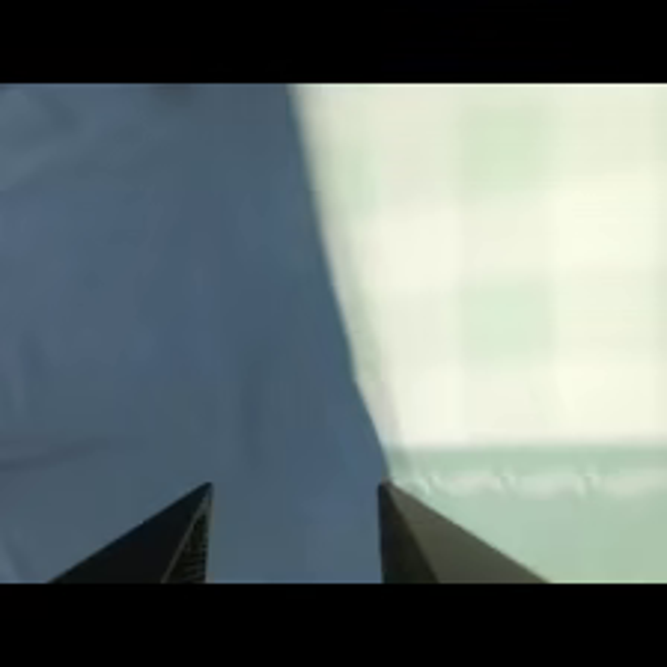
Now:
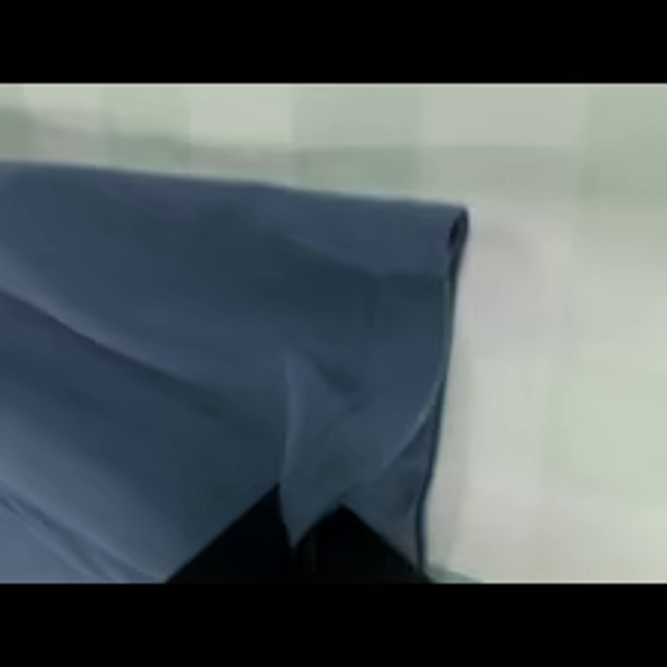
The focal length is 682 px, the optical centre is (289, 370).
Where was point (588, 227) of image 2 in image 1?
[495, 206]
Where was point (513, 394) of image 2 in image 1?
[472, 315]
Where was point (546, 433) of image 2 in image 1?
[496, 334]
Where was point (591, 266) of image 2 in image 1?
[500, 226]
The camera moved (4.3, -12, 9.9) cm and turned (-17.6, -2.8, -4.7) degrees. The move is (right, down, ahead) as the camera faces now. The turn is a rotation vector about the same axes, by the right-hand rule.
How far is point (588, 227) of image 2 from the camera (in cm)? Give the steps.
Same point in image 1: (495, 206)
Lens distortion: small
Corrected for the turn = (495, 206) rotated by (17.6, 2.8, 4.7) degrees = (587, -24)
Parallax in y = -24 - 227 = -251 px
Pixels from centre = -24 - 370 = -394 px
Depth = (focal length * move down - pixels from centre * move ahead) / parallax = (682 * (-12) - (-394) * 9.9) / (-251) = (-8184 - (-3900.6)) / (-251) = -4283.4 / (-251) = 17.1 cm
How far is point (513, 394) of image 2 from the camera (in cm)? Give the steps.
Same point in image 1: (472, 315)
Lens distortion: small
Corrected for the turn = (472, 315) rotated by (17.6, 2.8, 4.7) degrees = (537, 108)
Parallax in y = 108 - 394 = -286 px
Pixels from centre = 108 - 370 = -262 px
Depth = (focal length * move down - pixels from centre * move ahead) / parallax = (682 * (-12) - (-262) * 9.9) / (-286) = (-8184 - (-2593.8)) / (-286) = -5590.2 / (-286) = 19.5 cm
